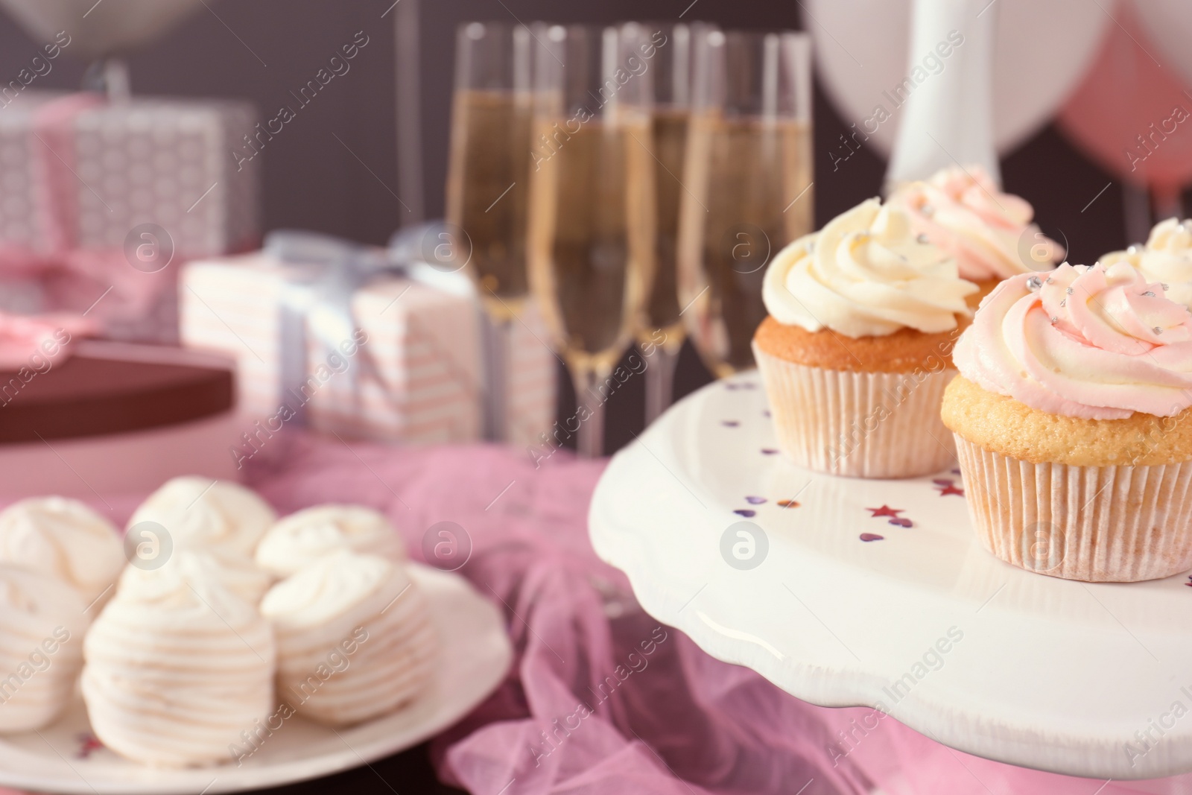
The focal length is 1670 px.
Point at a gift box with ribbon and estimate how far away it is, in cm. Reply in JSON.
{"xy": [357, 342], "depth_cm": 84.9}
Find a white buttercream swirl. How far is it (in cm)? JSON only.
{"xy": [864, 278], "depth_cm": 54.1}
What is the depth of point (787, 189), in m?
0.677
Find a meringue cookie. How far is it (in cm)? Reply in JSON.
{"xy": [178, 667], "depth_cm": 57.6}
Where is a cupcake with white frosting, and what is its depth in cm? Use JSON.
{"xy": [861, 345], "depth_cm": 54.1}
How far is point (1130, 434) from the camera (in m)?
0.475
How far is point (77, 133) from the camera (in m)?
0.944
